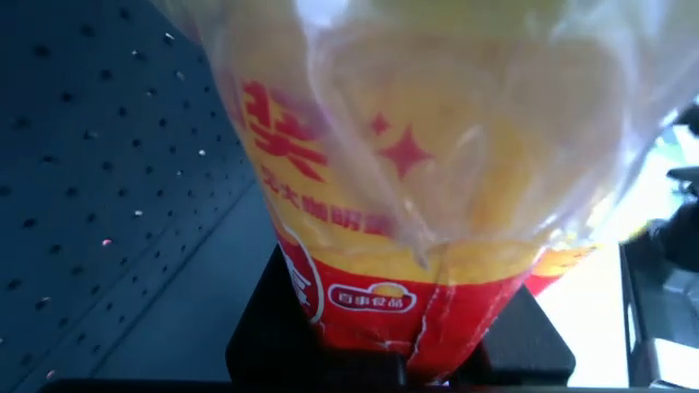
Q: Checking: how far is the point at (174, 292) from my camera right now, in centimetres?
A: 31.9 cm
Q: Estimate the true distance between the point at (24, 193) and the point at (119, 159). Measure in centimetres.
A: 5.6 cm
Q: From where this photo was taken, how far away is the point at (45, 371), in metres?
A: 0.233 m
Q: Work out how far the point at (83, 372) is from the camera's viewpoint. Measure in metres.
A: 0.261 m
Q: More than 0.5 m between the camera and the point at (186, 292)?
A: No
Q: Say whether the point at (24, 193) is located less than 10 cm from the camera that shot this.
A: No
